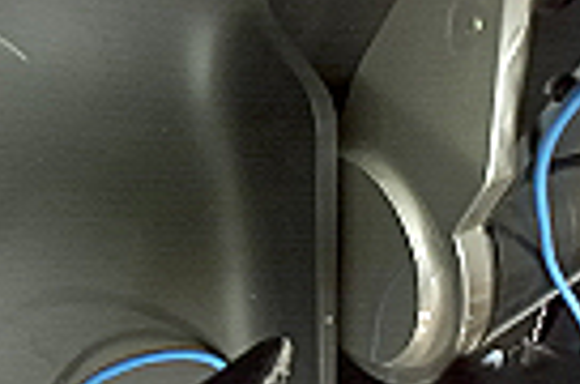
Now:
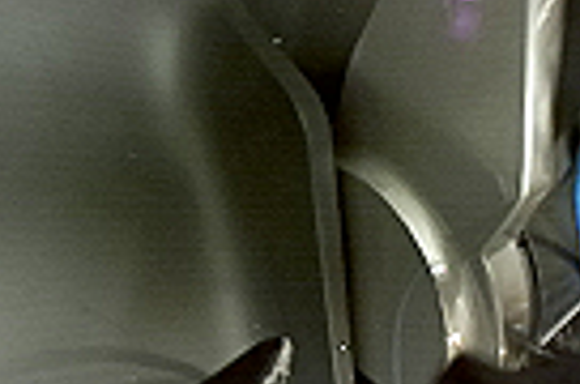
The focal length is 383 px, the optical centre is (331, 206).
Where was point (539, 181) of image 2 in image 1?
[503, 172]
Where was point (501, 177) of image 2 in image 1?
[471, 167]
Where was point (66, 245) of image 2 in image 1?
[100, 199]
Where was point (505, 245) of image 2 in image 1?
[473, 227]
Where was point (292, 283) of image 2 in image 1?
[290, 257]
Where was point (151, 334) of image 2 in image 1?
[161, 291]
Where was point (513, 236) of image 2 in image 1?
[480, 221]
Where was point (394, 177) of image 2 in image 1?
[388, 166]
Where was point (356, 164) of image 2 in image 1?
[356, 154]
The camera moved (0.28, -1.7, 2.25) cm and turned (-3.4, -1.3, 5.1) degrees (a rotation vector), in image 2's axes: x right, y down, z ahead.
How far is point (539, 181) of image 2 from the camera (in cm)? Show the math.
Same point in image 1: (503, 172)
Lens distortion: small
Corrected for the turn = (503, 172) rotated by (3.4, 1.3, -5.1) degrees = (510, 133)
Parallax in y = 133 - 181 = -48 px
Pixels from centre = 133 - 206 = -73 px
Depth = (focal length * move down - pixels from centre * move ahead) / parallax = (383 * (-1.7) - (-73) * 2.25) / (-48) = (-651.1 - (-164.25)) / (-48) = -486.85 / (-48) = 10.1 cm
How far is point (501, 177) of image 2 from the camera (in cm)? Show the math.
Same point in image 1: (471, 167)
Lens distortion: small
Corrected for the turn = (471, 167) rotated by (3.4, 1.3, -5.1) degrees = (477, 131)
Parallax in y = 131 - 177 = -46 px
Pixels from centre = 131 - 206 = -75 px
Depth = (focal length * move down - pixels from centre * move ahead) / parallax = (383 * (-1.7) - (-75) * 2.25) / (-46) = (-651.1 - (-168.75)) / (-46) = -482.35 / (-46) = 10.5 cm
